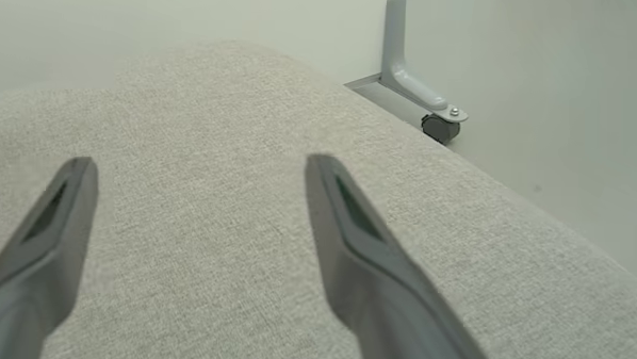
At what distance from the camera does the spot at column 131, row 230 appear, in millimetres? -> ~283 millimetres
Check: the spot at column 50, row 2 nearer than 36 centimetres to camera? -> no
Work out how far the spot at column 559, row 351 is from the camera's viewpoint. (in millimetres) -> ~250 millimetres
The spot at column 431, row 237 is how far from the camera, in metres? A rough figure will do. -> ~0.30 metres
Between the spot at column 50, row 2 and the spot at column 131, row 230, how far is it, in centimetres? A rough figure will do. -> ~54 centimetres
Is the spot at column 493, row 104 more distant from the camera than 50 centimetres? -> yes
